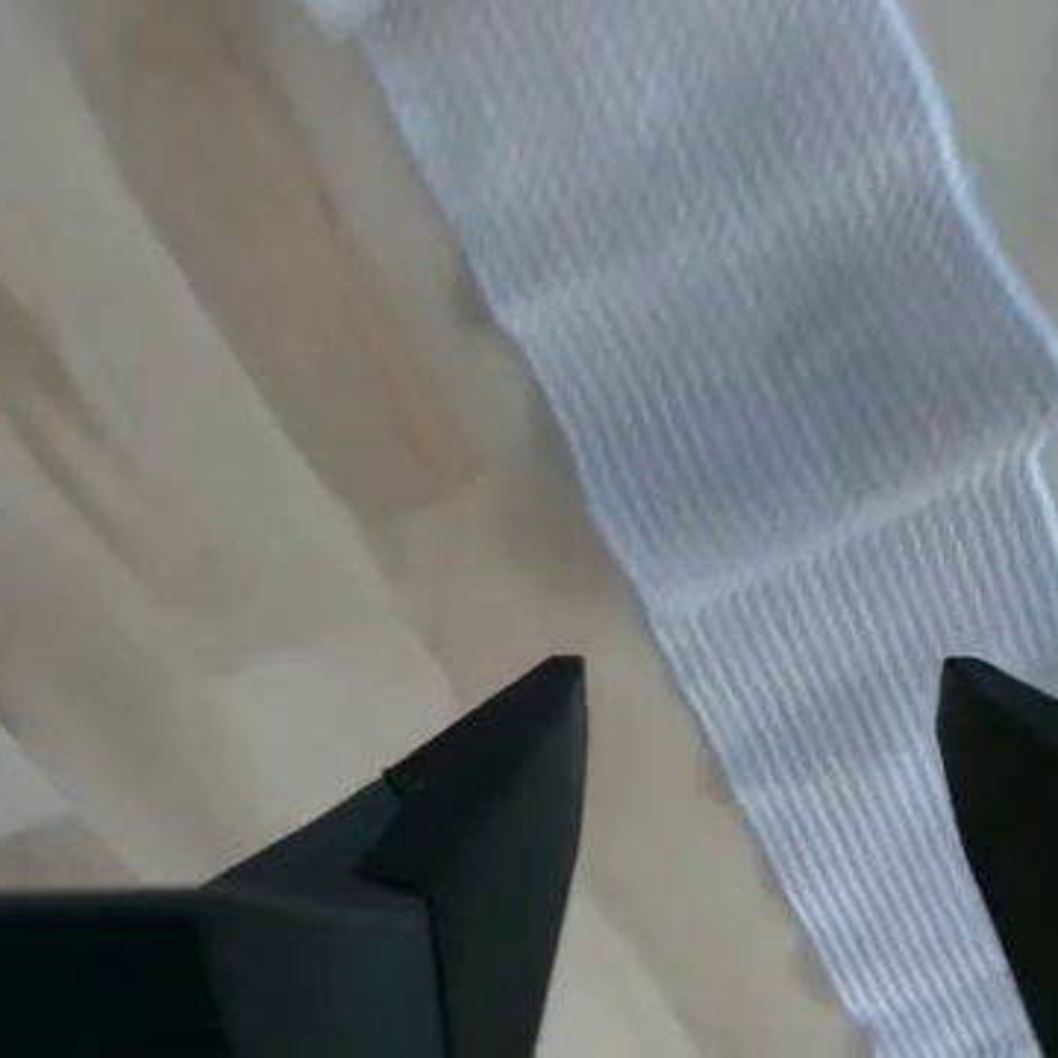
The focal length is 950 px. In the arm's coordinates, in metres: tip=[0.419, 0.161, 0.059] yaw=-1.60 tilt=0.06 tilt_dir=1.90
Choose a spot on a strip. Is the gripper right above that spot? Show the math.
Strip: at (841, 592)
Going straight down, the gripper lands at: (753, 503)
Gap right in the image ~ 0.018 m
Gap up in the image ~ -0.017 m
Image right, in the arm's axes = (cos(yaw), sin(yaw)) = (cos(-1.60), sin(-1.60)) = (-0.029, -1.000)
Image up, in the arm's axes = (-sin(yaw), cos(yaw)) = (1.000, -0.029)
Move = gap right * image right + gap up * image up = 0.018 * (-0.029, -1.000) + (-0.017) * (1.000, -0.029) = (-0.018, -0.018) m
Goal = tip + move = (0.419, 0.161) + (-0.018, -0.018) = (0.401, 0.143) m
Length of the move = sqrt((-0.018)**2 + (-0.018)**2) = 0.025 m
Lined up (within 0.02 m)? 0.025 >= 0.02, so no
